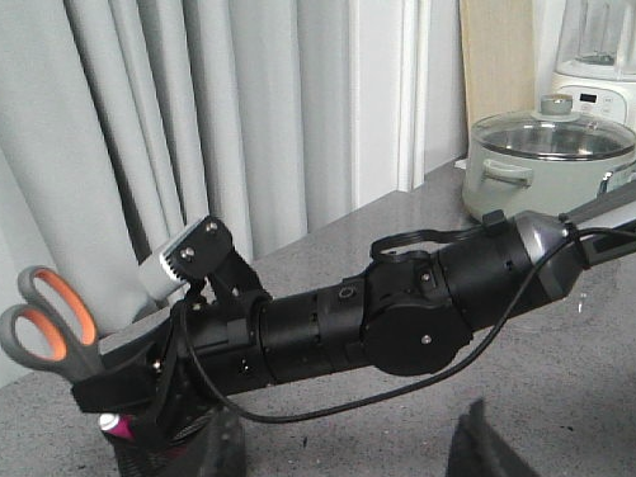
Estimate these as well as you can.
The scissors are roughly 57 mm across.
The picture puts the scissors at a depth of 409 mm.
